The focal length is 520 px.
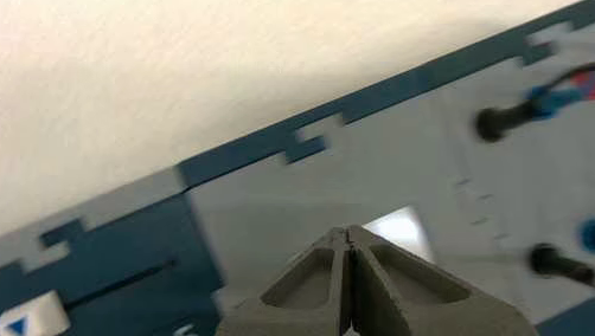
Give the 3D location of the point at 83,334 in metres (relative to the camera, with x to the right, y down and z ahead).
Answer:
(-0.076, 0.059, 0.185)

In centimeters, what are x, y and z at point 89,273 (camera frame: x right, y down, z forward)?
(-7.4, 3.8, 18.6)

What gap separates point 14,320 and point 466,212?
0.548 ft

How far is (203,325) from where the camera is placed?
18.7cm

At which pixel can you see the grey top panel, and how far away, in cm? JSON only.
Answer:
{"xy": [333, 181], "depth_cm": 19.3}

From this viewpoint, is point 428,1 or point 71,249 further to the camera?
point 428,1

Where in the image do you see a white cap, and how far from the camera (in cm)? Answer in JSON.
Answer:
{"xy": [30, 325], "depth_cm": 17.9}

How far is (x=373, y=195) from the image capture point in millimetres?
194

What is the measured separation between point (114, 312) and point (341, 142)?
0.338 ft

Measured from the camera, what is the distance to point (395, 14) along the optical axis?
0.28 meters

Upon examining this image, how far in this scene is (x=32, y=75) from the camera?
0.27 metres

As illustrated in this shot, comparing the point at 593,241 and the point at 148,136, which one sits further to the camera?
the point at 148,136

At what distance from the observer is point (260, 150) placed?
0.19 m

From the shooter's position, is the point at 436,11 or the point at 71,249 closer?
the point at 71,249

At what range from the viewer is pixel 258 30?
0.910ft

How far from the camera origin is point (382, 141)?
7.69 inches

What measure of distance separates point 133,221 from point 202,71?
11.3cm

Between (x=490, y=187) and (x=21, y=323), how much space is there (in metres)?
0.18

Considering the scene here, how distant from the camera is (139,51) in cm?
27.3
